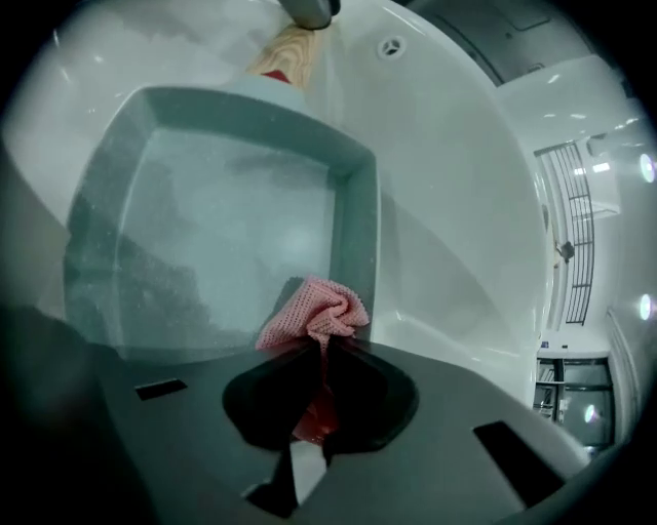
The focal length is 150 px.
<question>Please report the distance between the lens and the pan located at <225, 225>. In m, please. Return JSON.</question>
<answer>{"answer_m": 0.084}</answer>
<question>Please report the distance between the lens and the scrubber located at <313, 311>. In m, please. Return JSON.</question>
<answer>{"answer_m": 0.107}</answer>
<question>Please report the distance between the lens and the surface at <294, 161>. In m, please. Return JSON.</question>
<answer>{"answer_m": 0.104}</answer>
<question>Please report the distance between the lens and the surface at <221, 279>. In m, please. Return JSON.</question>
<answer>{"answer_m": 0.084}</answer>
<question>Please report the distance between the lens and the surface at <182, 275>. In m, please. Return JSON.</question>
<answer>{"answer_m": 0.072}</answer>
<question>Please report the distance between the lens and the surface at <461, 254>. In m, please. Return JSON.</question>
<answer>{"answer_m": 0.097}</answer>
